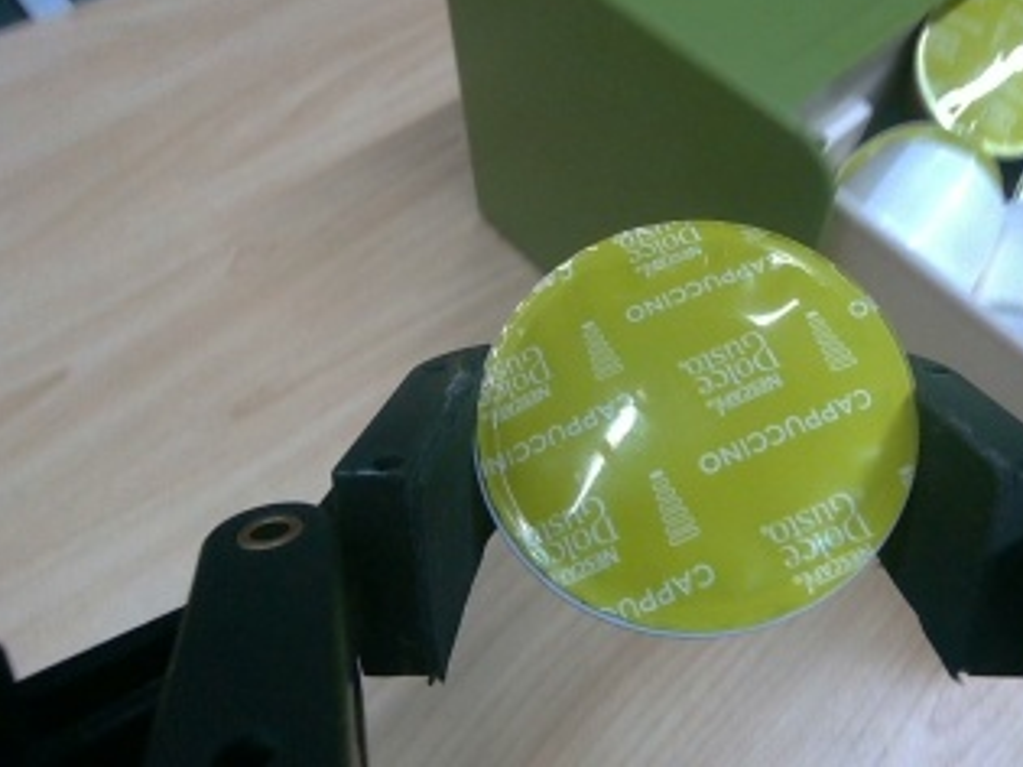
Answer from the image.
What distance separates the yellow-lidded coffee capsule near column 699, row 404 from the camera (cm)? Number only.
7.6
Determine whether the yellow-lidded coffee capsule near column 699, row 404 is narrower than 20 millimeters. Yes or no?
No
